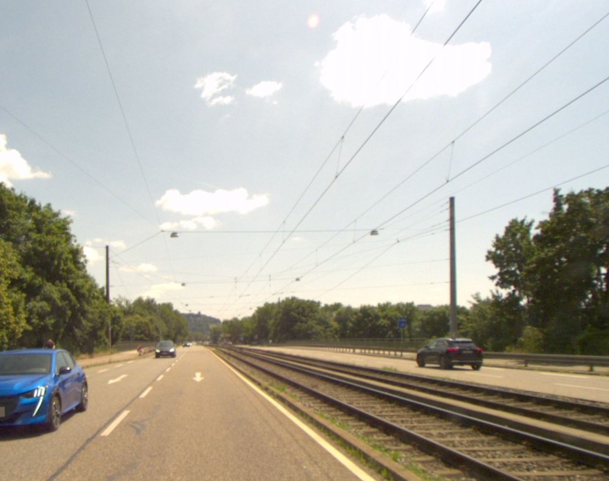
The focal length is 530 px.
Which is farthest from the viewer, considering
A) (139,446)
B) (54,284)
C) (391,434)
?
(54,284)

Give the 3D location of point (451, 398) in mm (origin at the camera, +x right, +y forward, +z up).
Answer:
(3357, 13059, -3808)

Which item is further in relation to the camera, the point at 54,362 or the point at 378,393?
the point at 378,393

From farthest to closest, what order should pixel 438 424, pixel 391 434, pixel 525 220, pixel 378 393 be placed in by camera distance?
1. pixel 525 220
2. pixel 378 393
3. pixel 438 424
4. pixel 391 434

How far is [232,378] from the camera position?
68.9 feet

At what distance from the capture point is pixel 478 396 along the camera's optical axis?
1493 cm

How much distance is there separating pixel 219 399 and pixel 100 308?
1375 inches

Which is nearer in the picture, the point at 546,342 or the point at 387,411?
the point at 387,411

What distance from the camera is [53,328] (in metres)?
32.2

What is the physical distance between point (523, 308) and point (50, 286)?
3452 cm

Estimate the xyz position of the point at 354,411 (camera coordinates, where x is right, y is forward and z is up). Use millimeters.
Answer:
(1024, 11647, -3790)

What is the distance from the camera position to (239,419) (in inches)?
404

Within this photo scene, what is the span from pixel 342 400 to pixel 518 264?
32.5 metres

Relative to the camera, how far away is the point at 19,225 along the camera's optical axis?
106 feet

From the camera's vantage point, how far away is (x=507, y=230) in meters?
45.2

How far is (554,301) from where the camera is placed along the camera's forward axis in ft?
116

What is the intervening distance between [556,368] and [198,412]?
73.9ft

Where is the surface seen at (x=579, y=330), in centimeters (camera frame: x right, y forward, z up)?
(1526, 3399, -553)

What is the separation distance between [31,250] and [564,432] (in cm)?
3362

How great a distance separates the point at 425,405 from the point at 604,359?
1649cm

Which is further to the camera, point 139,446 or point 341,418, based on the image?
point 341,418

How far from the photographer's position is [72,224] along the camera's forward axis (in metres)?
39.9

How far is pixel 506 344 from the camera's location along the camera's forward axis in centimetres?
3870
